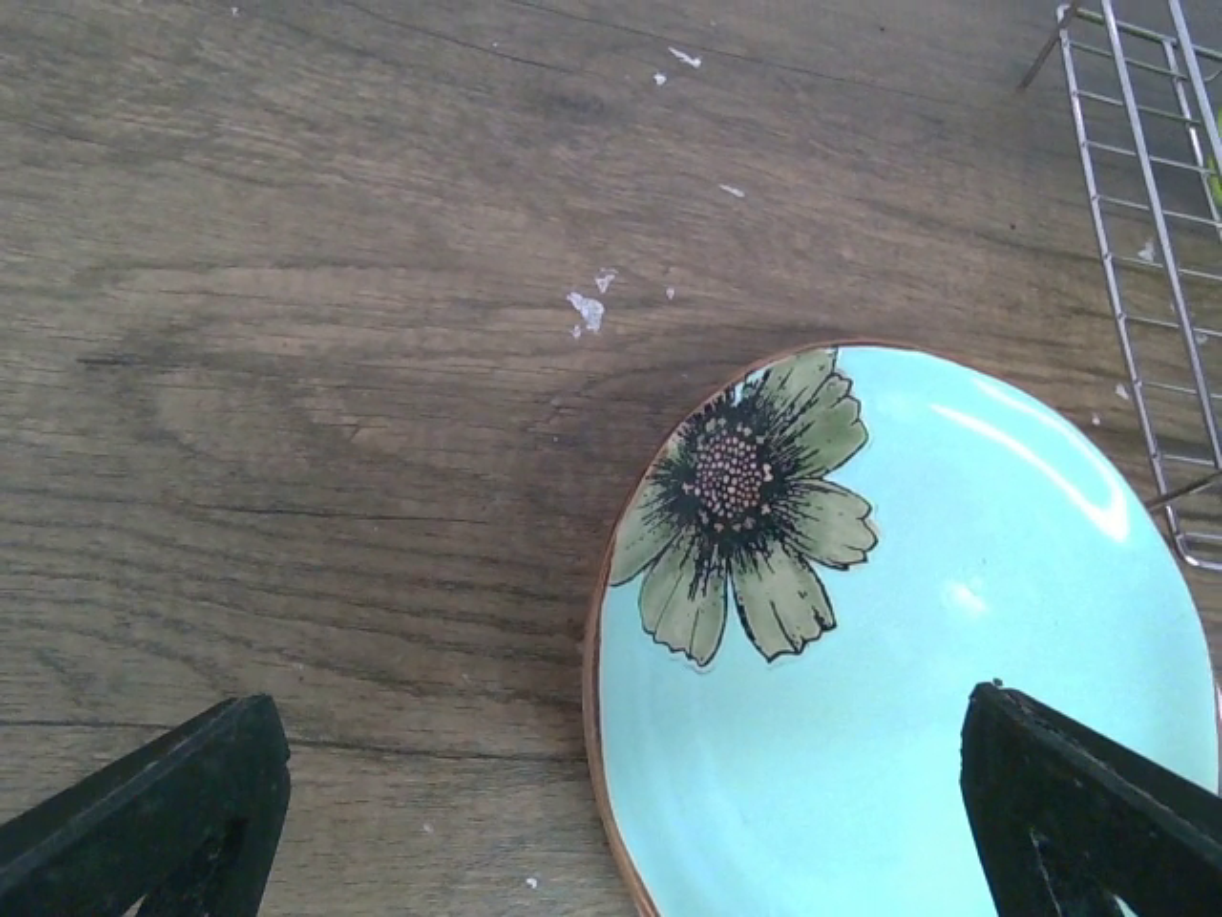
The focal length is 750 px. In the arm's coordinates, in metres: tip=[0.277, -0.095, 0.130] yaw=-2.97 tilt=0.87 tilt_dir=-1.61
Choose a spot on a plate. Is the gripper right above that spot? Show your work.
Plate: pixel (871, 533)
Where the gripper would land: (516, 766)
Error right in the picture ≈ 0.101 m
Error up in the picture ≈ 0.065 m
Picture right, in the arm's axes = (cos(yaw), sin(yaw)) = (cos(-2.97), sin(-2.97)) = (-0.985, -0.171)
Picture up, in the arm's axes = (-sin(yaw), cos(yaw)) = (0.171, -0.985)
Move = error right × picture right + error up × picture up = 0.101 × (-0.985, -0.171) + 0.065 × (0.171, -0.985) = (-0.088, -0.081) m
Target = tip + move = (0.277, -0.095) + (-0.088, -0.081) = (0.189, -0.176) m
Length of the move = √((-0.088)² + (-0.081)²) = 0.120 m
Lined up (within 0.02 m)? 0.120 ≥ 0.02, so no
